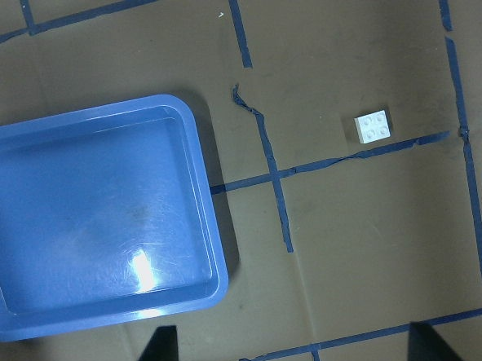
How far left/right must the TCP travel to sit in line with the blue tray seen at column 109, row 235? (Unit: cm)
left: 21.3 cm
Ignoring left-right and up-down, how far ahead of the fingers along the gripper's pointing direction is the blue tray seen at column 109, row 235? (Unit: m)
0.332 m
